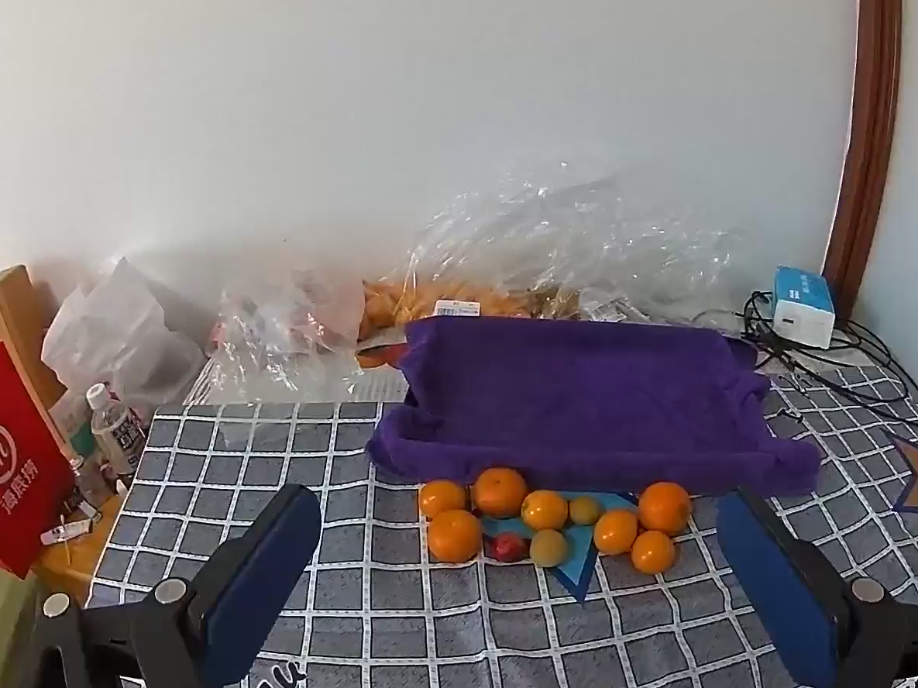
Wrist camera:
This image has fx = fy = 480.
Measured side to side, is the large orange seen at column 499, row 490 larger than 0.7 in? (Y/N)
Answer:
Y.
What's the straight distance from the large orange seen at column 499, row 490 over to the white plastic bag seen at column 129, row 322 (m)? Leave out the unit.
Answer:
0.528
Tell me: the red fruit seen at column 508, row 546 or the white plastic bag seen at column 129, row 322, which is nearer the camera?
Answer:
red fruit
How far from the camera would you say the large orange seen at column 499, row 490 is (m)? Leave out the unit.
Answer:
0.342
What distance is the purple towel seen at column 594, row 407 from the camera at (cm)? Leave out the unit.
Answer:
45.6
